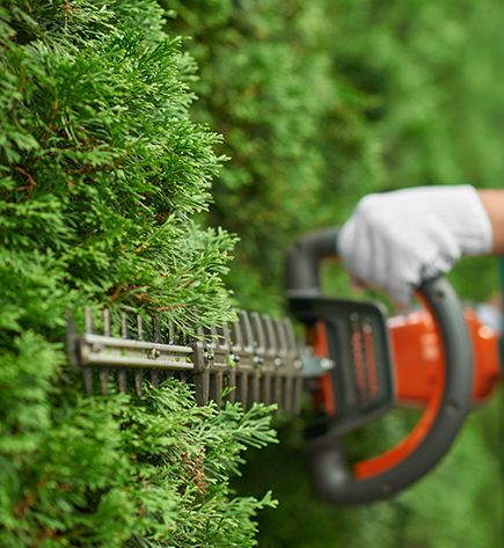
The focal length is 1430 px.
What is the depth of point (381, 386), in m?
1.372
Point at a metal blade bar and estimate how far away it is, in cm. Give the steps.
Position in the image: (197, 360)
Edge pixels: (70, 349), (299, 367)
Span in pixels = sqrt((299 - 70)^2 + (367 - 349)^2) = 230 px
Actual span: about 16.5 cm
Distance from the camera = focal length * actual span / span in pixels = 1430 * 16.5 / 230 = 102.6 cm
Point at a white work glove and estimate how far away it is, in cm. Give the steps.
Position in the image: (413, 236)
Edge pixels: (342, 258), (486, 213)
Span in pixels = sqrt((486 - 342)^2 + (258 - 213)^2) = 151 px
Actual span: about 14.2 cm
Distance from the camera = focal length * actual span / span in pixels = 1430 * 14.2 / 151 = 134.5 cm
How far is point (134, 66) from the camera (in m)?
0.955
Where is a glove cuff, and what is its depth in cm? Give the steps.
Position in the image: (464, 218)
Edge pixels: (443, 187), (487, 251)
Span in pixels = sqrt((487 - 443)^2 + (251 - 187)^2) = 78 px
Actual span: about 7.4 cm
Distance from the camera = focal length * actual span / span in pixels = 1430 * 7.4 / 78 = 135.7 cm
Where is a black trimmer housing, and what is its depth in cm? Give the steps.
Position in the image: (375, 377)
Edge pixels: (336, 228), (403, 488)
Span in pixels = sqrt((403 - 336)^2 + (488 - 228)^2) = 268 px
Actual span: about 25.9 cm
Distance from the camera = focal length * actual span / span in pixels = 1430 * 25.9 / 268 = 138.2 cm
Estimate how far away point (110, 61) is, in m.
0.927
